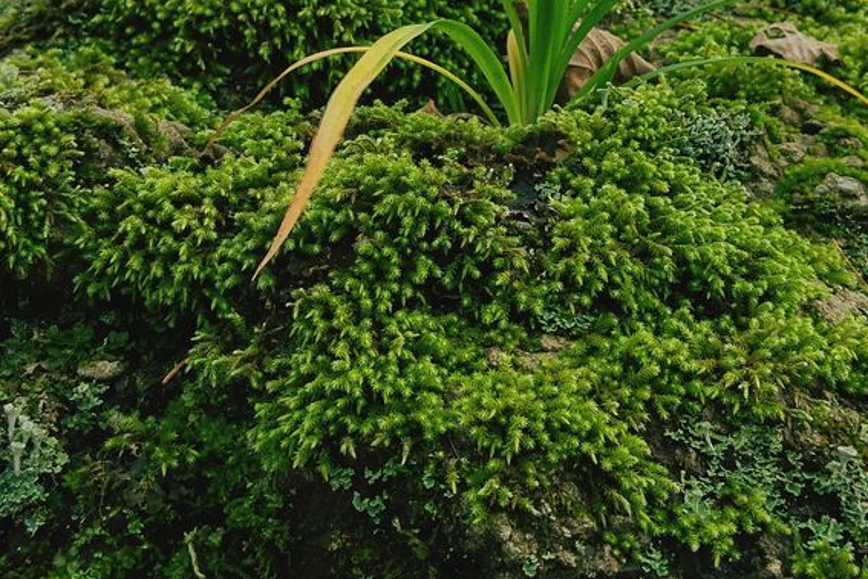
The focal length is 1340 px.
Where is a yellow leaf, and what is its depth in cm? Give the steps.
Location: (340, 123)
Edge pixels: (257, 271), (406, 25)
Apparent size = √((406 − 257)² + (271 − 25)²) = 288 px
Real size ≈ 5.3 cm
Distance from the camera = focal length × real size ÷ apparent size = 1340 × 5.3 ÷ 288 = 24.7 cm
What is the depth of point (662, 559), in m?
0.251
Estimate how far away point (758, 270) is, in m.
0.298
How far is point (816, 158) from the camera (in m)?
0.337
